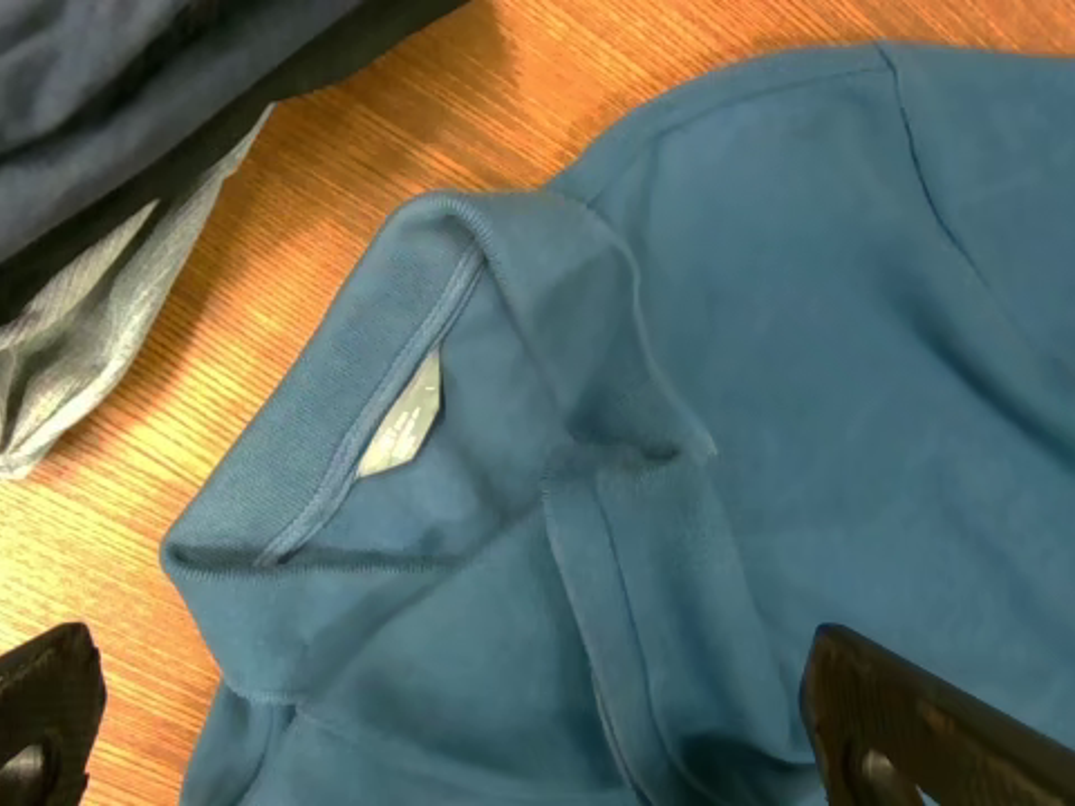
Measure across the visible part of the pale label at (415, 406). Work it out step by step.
True size ≈ 4.3 cm
Opposite edges: (381, 470), (440, 360)
Size in the image = √((440 - 381)² + (470 - 360)²) = 125 px
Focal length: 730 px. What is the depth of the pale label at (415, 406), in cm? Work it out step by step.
Distance = focal length × true size / size in the image = 730 × 4.3 / 125 = 25.1 cm
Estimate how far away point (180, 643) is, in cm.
24.1
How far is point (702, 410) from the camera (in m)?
0.28
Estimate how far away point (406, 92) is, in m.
0.25
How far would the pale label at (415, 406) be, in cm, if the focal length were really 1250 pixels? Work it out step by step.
Distance = focal length × true size / size in the image = 1250 × 4.3 / 125 = 43.0 cm
